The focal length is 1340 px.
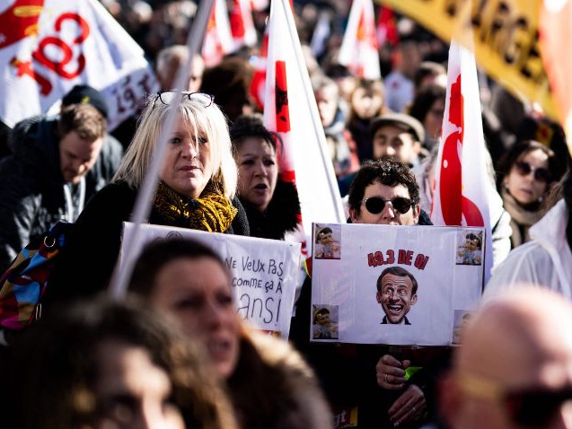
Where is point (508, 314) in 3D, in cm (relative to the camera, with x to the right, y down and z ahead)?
(40, 18, 236)

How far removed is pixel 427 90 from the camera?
9616 millimetres

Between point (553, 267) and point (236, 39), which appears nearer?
point (553, 267)

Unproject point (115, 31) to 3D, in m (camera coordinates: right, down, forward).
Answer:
(-1.03, -1.11, 8.24)

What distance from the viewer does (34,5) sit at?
8134 mm

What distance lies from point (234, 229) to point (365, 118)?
566 cm

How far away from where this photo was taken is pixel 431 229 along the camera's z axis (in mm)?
4977

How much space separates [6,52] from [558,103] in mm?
5645

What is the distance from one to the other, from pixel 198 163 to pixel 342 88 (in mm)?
7223

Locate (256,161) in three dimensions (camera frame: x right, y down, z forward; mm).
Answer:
(-126, -225, 5783)

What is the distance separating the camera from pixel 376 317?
4.92 meters

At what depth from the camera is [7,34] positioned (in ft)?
26.6

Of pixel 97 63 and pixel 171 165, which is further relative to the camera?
pixel 97 63

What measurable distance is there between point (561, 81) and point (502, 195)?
394 centimetres

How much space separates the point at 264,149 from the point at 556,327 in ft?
11.6

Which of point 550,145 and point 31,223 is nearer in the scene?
point 31,223

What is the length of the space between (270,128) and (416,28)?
19.5 m

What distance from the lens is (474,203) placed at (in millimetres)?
5661

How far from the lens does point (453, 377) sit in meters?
2.46

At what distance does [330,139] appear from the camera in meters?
9.05

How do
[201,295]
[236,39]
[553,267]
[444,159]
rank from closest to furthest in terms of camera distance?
[201,295]
[553,267]
[444,159]
[236,39]

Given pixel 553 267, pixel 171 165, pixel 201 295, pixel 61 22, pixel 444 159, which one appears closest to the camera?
pixel 201 295

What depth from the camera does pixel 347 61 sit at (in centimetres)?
1437
